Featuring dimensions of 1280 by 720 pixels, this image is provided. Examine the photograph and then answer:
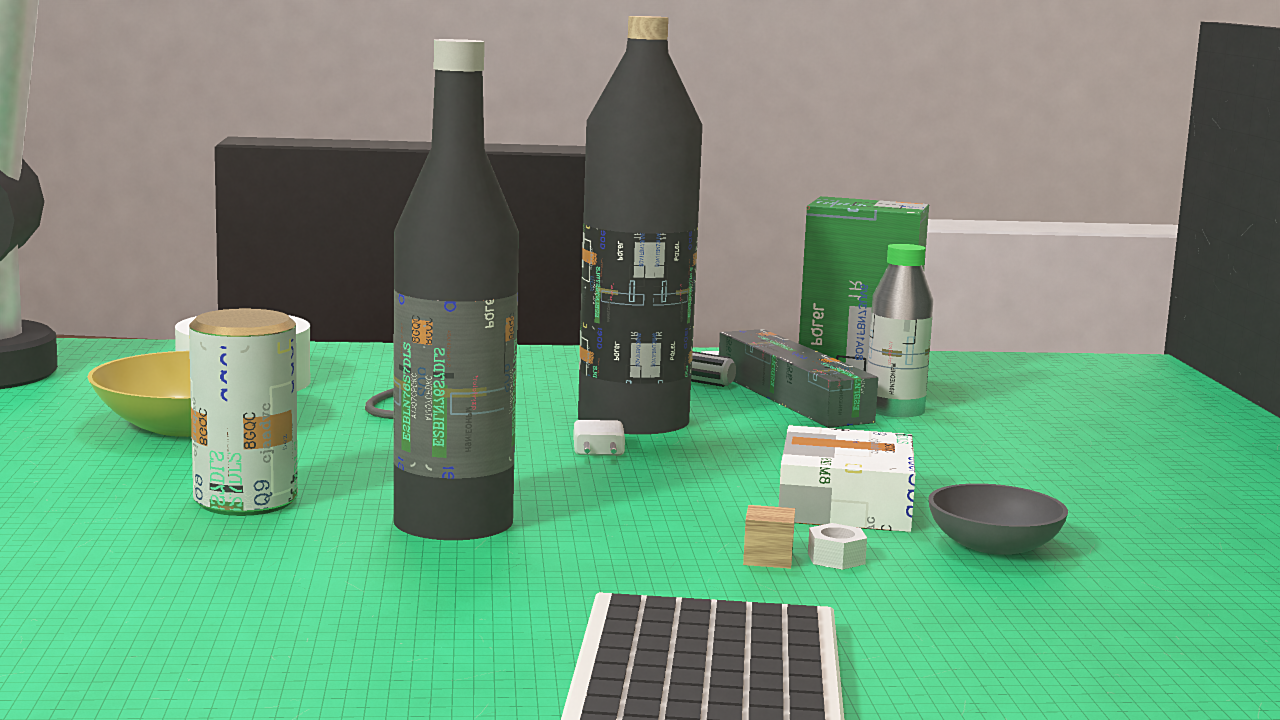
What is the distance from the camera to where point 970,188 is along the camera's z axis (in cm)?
414.8

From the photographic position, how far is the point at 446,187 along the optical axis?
1.00 m

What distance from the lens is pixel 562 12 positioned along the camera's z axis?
4.10 m

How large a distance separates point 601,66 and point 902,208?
2.78m

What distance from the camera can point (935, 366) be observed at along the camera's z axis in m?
1.55

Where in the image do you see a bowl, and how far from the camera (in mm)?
(997, 511), 1099 mm

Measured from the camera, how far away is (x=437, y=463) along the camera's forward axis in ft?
3.38

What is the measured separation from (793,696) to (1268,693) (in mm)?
256

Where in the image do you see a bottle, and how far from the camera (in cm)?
[901,333], 135.2 cm

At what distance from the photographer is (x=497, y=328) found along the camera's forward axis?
1.02 meters

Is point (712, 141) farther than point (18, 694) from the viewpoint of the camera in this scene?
Yes

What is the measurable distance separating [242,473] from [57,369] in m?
0.43

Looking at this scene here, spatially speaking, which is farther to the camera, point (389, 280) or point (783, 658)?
point (389, 280)

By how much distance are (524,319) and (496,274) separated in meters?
1.75

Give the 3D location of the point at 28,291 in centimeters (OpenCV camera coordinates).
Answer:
(-156.7, -17.6, 433.4)

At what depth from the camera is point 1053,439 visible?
4.327 ft

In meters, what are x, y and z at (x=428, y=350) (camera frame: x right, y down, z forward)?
(-0.127, -0.006, 1.015)

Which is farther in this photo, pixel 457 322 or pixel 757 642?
pixel 457 322

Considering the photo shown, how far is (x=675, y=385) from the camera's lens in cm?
129.3
